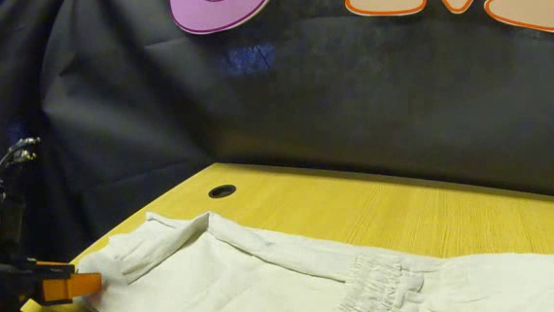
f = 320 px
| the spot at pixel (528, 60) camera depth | 13.4 in |
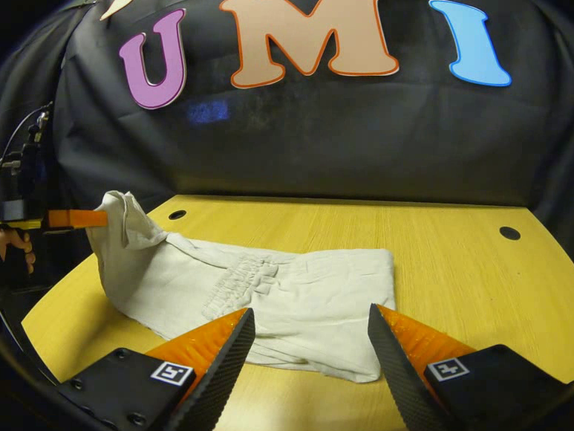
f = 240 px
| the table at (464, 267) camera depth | 12.5 in |
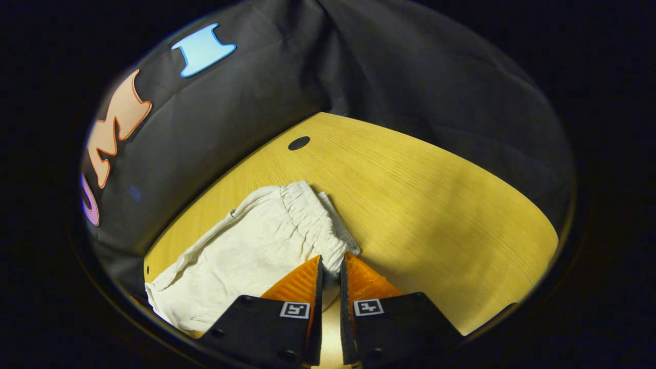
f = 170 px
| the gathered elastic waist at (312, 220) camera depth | 6.6 in |
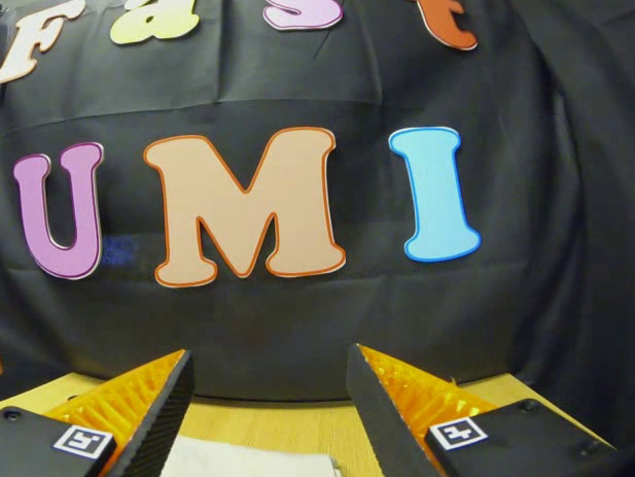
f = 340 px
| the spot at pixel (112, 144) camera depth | 20.4 in |
